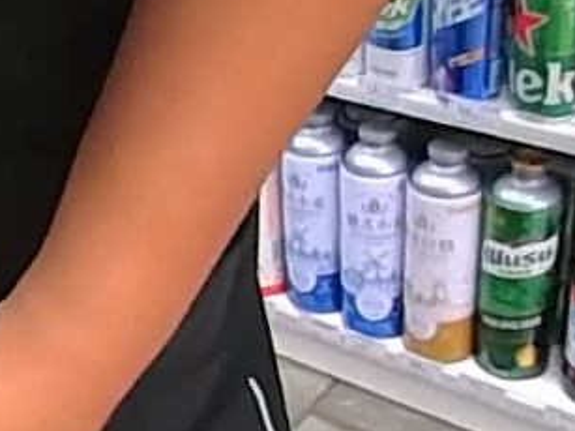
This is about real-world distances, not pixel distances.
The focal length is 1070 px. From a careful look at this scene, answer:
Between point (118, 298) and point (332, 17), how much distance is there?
0.359 ft

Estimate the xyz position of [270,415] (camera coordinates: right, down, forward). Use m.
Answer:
(-0.010, 0.113, 0.602)

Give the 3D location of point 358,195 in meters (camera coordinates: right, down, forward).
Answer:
(0.074, -0.020, 1.126)

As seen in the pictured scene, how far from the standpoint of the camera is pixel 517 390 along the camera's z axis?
44.53 inches

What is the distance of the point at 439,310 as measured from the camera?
1.144 metres

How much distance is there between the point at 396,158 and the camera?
1101 millimetres

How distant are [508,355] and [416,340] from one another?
0.337 ft

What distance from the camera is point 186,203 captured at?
0.326 m

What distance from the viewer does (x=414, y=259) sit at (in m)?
1.125

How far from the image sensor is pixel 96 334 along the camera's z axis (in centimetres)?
33.5

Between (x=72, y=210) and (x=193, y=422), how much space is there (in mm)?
208

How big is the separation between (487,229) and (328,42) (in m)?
0.754

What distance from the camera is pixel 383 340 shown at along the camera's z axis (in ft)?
3.918

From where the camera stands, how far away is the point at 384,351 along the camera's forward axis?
3.922 feet

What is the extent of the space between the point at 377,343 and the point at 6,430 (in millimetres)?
884

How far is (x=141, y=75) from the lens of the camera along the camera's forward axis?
33.5 centimetres

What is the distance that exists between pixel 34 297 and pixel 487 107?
71.6 cm

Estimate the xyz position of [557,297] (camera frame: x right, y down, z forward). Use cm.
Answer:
(29.4, 9.0, 118.1)
